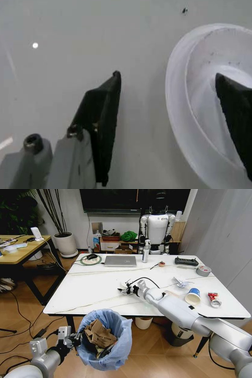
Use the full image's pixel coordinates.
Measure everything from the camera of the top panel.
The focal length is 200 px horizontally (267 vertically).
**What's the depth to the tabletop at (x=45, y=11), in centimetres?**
18.3 cm

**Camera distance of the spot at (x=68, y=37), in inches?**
6.5 in

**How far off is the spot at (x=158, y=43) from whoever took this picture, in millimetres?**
166 mm

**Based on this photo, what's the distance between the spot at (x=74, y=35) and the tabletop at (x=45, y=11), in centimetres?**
3.8 cm

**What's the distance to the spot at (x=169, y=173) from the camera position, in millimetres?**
109 mm

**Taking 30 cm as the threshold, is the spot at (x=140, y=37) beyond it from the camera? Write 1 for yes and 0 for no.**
0

